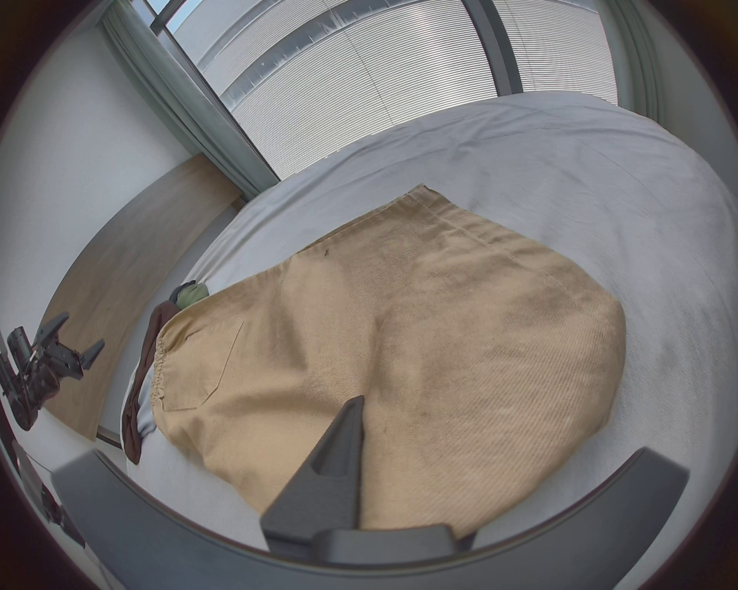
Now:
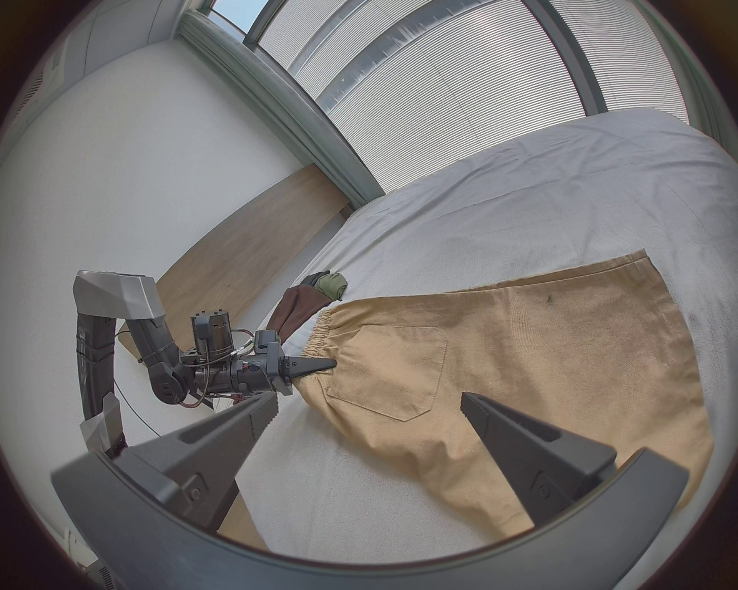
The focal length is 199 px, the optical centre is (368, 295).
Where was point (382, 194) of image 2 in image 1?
[275, 183]
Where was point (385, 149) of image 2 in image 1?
[278, 133]
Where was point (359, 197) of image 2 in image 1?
[252, 188]
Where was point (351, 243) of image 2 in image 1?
[227, 243]
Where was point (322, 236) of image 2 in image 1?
[209, 235]
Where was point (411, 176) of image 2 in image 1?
[306, 162]
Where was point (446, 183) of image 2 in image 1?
[330, 166]
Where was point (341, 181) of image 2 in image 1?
[231, 171]
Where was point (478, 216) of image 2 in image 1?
[341, 198]
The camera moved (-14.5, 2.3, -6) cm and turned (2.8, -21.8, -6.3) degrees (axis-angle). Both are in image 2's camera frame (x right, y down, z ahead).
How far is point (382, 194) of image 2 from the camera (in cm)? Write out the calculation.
In image 1: (275, 183)
Lens distortion: too large to triangulate
Depth ≈ 125.7 cm
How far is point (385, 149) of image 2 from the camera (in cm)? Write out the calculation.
In image 1: (278, 133)
Lens distortion: too large to triangulate
Depth ≈ 108.2 cm
